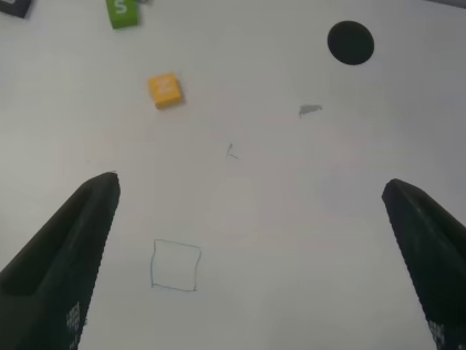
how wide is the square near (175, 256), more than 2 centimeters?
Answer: yes
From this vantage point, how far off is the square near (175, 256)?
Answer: Close to 38.0 centimeters.
